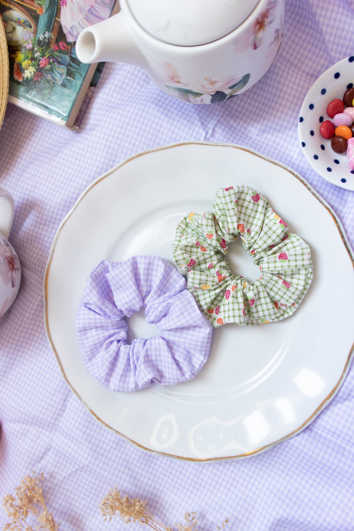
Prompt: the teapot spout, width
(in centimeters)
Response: 2.9 centimeters.

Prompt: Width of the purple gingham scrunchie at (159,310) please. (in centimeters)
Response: 11.6 centimeters.

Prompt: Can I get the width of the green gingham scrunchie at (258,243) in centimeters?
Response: 11.1 centimeters.

